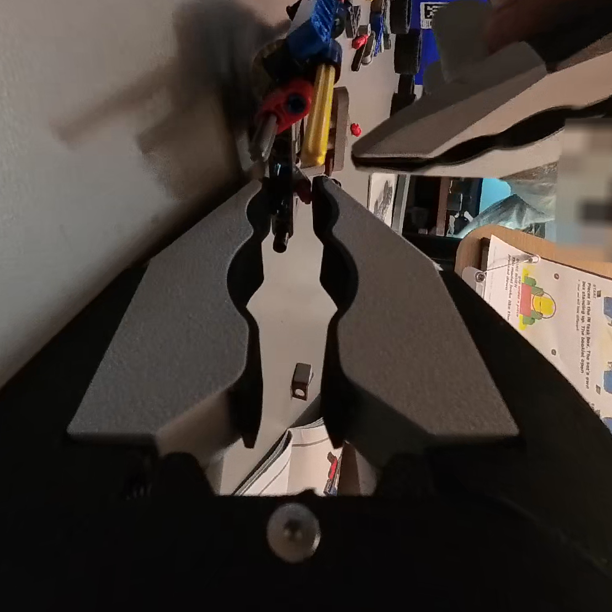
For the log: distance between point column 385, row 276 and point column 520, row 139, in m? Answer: 0.111 meters
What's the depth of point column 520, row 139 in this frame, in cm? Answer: 16.2 centimeters
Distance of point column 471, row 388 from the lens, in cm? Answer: 7.4 centimeters
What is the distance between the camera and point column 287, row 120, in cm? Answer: 10.9 centimeters
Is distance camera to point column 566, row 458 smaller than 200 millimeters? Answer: Yes
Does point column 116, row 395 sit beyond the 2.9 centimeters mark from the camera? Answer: Yes
